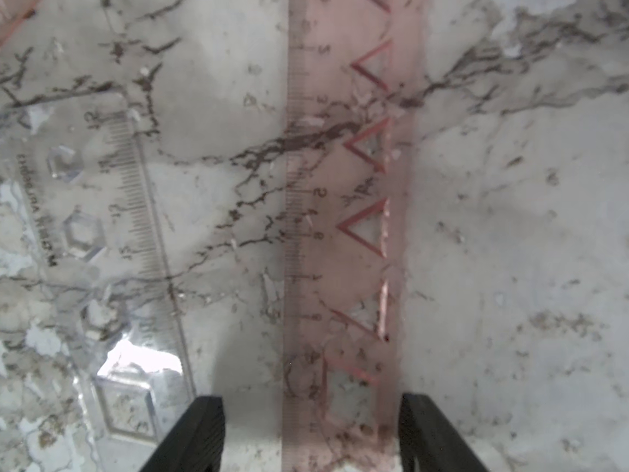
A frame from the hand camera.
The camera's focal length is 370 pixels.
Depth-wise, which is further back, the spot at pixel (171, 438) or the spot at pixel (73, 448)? the spot at pixel (73, 448)
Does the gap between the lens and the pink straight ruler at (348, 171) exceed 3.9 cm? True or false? true
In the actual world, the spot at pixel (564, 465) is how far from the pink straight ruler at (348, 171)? around 9.9 cm
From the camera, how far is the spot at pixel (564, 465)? around 10.9 cm
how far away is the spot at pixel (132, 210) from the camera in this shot around 8.9 cm
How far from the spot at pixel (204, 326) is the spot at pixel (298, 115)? around 5.6 cm
